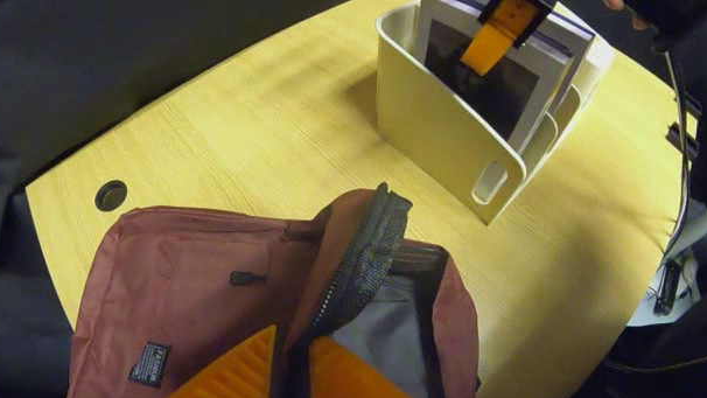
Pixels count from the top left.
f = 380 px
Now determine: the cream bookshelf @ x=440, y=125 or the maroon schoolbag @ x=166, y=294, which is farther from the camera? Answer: the cream bookshelf
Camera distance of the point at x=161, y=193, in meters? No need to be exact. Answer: 0.48 meters
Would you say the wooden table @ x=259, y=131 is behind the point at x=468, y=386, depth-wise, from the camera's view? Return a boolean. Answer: true
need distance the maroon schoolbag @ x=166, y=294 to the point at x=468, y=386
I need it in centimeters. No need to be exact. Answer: 32 centimeters
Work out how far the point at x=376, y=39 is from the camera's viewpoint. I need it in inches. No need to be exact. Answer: 26 inches
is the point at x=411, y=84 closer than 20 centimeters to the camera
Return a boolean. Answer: false
